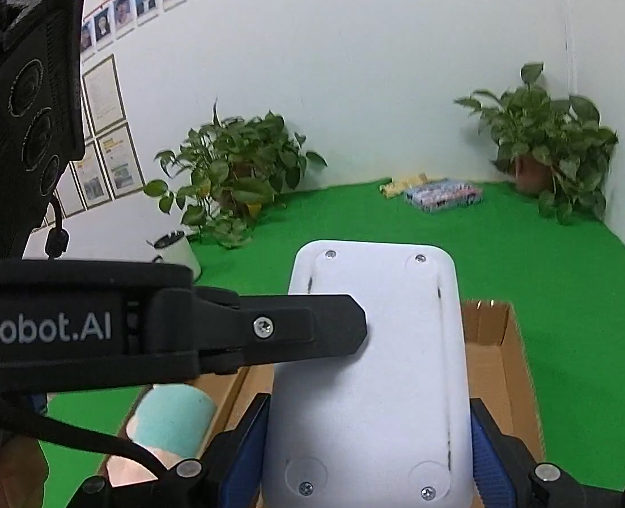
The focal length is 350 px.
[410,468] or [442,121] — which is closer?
[410,468]

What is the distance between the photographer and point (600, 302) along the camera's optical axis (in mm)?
398

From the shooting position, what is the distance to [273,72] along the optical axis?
3.235 ft

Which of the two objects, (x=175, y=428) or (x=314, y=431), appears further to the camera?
(x=175, y=428)

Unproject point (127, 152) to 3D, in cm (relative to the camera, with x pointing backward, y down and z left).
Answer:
(-128.6, -45.6, 79.9)

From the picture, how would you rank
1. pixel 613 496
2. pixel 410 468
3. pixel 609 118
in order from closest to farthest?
pixel 613 496
pixel 410 468
pixel 609 118

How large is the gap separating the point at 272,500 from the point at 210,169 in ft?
3.103

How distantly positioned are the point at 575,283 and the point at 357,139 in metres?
0.762

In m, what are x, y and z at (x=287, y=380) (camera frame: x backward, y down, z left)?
(-0.110, 0.042, 0.009)

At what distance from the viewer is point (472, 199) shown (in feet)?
2.638

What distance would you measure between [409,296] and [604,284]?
1.808 ft

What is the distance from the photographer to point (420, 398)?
9.8cm

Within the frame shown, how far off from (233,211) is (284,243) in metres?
0.236

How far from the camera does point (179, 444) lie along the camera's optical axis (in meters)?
0.278

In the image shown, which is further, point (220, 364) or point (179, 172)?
point (179, 172)

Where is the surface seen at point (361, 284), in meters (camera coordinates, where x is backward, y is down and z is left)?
(-0.128, 0.011, -0.018)

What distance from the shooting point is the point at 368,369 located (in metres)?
0.107

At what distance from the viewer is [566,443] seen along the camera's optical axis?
241 millimetres

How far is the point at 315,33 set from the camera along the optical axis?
0.889m

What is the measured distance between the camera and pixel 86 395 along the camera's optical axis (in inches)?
18.69

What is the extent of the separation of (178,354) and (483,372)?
379mm

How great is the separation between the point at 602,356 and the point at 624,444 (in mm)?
139

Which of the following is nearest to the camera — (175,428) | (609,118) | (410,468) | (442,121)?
(410,468)
